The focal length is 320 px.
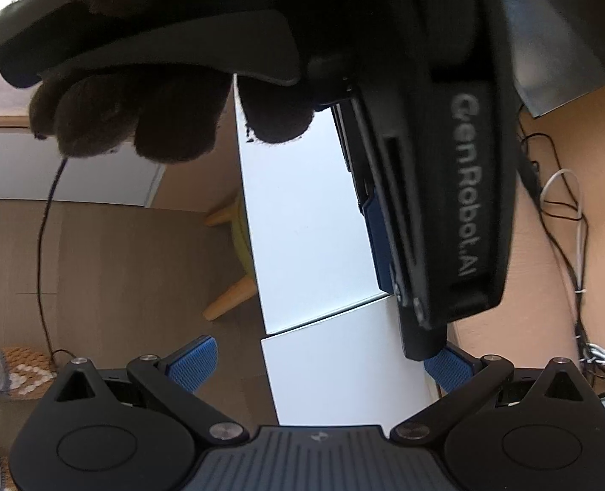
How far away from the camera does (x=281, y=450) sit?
0.162 ft

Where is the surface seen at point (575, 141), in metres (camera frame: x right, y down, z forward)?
(0.643, -0.265, 0.517)

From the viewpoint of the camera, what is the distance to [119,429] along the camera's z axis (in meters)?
0.049

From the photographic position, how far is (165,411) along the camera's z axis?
0.062m

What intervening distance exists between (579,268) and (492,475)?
2.495 feet

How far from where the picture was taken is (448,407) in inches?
2.34

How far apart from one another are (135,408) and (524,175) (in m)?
0.785

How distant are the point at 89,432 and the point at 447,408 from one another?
0.078 meters

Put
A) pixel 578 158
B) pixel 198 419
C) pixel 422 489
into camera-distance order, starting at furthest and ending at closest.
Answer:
pixel 578 158, pixel 198 419, pixel 422 489

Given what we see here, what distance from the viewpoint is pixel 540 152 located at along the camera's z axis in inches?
23.36

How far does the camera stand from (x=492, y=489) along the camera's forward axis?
1.27 inches

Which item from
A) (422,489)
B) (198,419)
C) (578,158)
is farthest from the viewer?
(578,158)

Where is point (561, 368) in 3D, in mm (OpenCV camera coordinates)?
(74, 34, 64)

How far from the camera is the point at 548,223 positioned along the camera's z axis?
22.77 inches

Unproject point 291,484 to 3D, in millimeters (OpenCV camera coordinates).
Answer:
(-2, 38, 40)

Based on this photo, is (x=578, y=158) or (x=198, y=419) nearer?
(x=198, y=419)

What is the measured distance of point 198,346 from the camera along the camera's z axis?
0.357 ft

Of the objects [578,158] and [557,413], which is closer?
[557,413]

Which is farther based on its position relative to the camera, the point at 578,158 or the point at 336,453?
the point at 578,158

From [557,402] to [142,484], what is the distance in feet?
0.287

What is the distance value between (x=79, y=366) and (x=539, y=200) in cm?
81.3

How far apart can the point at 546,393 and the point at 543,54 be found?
2.267ft

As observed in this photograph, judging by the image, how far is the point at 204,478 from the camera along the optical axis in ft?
0.133
